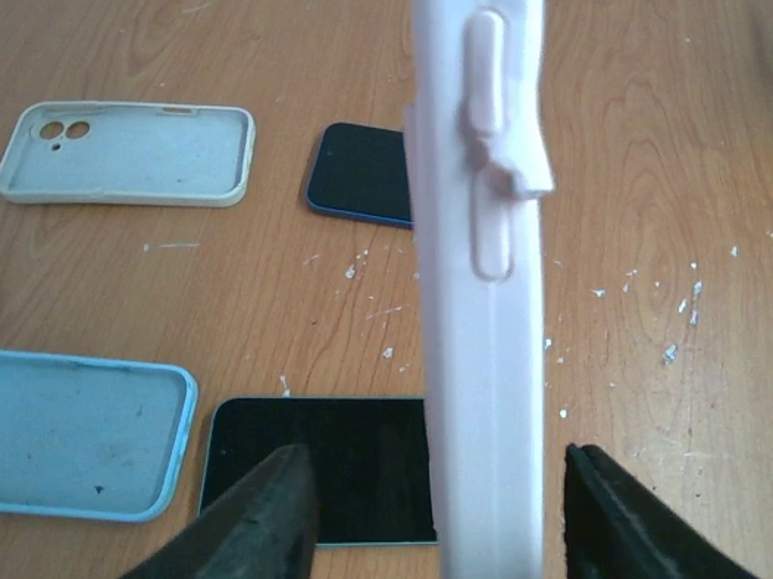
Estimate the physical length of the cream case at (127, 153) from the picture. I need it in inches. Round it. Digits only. 6
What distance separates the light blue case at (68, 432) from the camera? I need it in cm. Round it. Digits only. 29
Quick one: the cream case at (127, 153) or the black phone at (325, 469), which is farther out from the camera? cream case
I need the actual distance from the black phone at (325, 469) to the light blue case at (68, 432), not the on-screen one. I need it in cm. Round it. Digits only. 13
